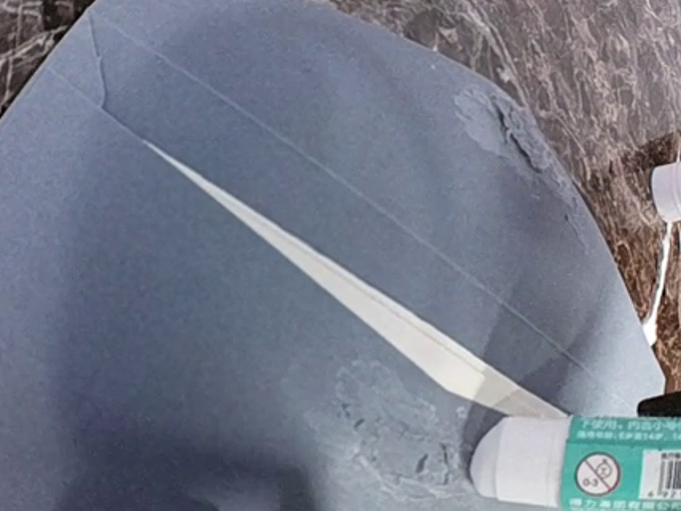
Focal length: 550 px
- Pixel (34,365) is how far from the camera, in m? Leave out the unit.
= 0.080
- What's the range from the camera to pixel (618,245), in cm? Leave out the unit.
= 17.6
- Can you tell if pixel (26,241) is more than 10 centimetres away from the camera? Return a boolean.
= False
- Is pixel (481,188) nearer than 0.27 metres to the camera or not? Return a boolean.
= True
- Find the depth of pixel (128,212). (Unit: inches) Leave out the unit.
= 3.6
